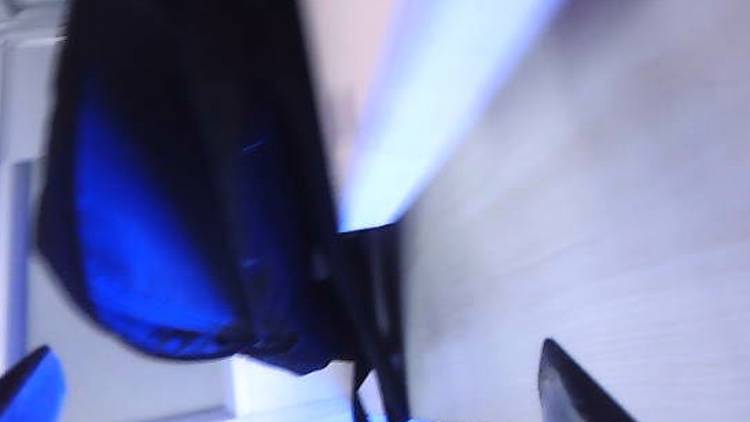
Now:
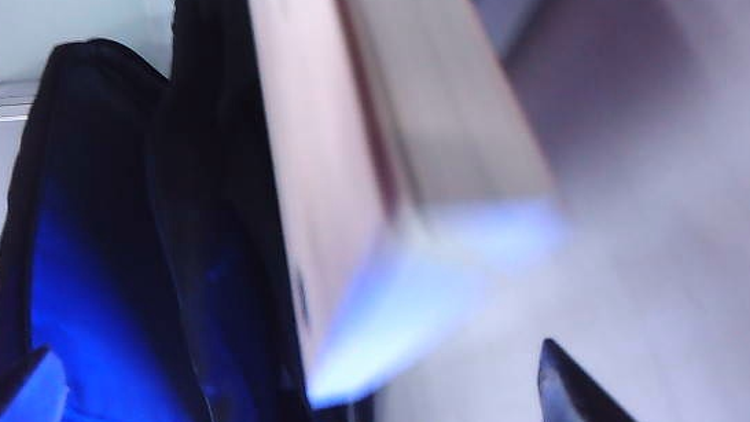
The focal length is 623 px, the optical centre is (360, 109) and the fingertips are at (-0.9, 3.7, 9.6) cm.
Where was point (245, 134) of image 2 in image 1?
[276, 14]
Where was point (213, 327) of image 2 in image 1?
[249, 203]
